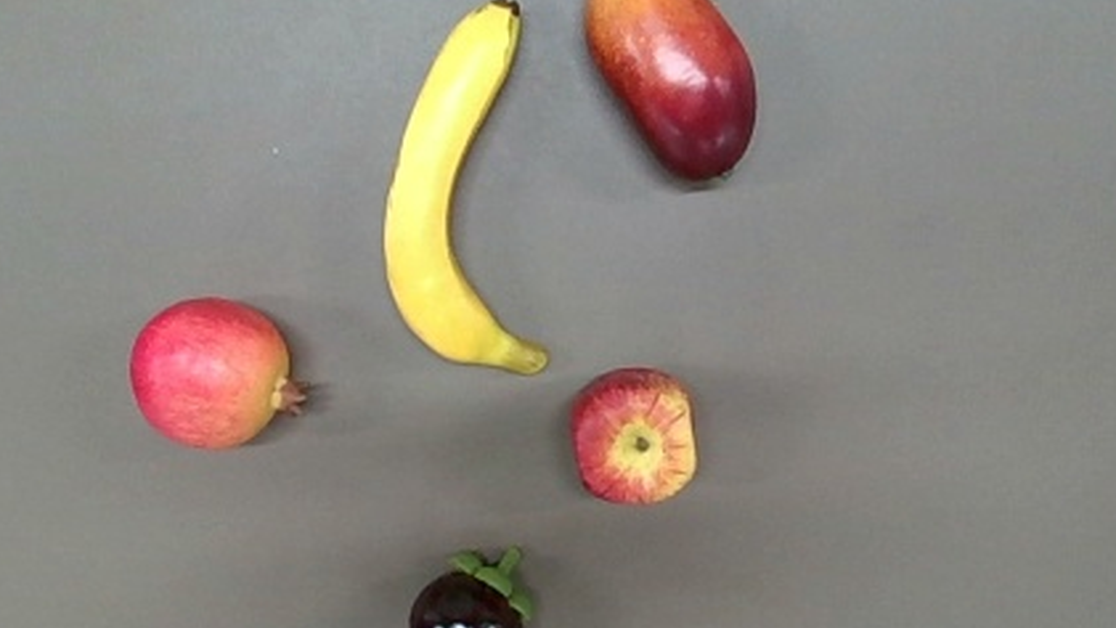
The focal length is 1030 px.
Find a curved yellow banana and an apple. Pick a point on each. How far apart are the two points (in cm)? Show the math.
Curved yellow banana: pixel (441, 306), depth ≈ 53.0 cm
Apple: pixel (629, 419), depth ≈ 50.6 cm
Difference in the image plane ≈ 11.0 cm
Depth difference = 53.0 − 50.6 = 2.4 cm
Distance = √(difference in the image plane² + depth difference²) = √(11.0² + 2.4²) = 11.3 cm
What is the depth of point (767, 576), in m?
0.585
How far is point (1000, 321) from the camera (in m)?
0.554
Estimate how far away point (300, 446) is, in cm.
57.3
